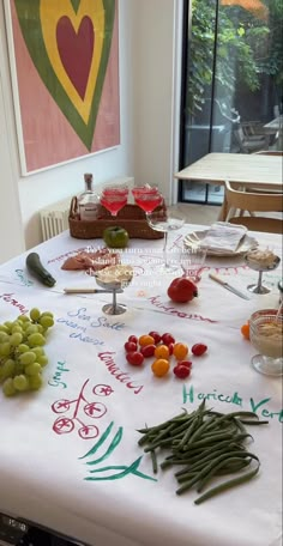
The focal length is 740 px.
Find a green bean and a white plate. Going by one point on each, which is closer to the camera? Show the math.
Green bean: pixel (227, 485), depth ≈ 149.9 cm
White plate: pixel (217, 252), depth ≈ 229.6 cm
Compare the depths: 149.9 < 229.6
Closer: green bean
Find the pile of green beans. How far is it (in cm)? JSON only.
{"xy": [203, 448], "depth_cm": 152.2}
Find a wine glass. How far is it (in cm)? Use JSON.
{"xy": [166, 226], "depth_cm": 240.0}
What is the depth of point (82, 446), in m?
1.597
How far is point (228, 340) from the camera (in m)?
1.879
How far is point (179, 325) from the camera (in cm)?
195.1
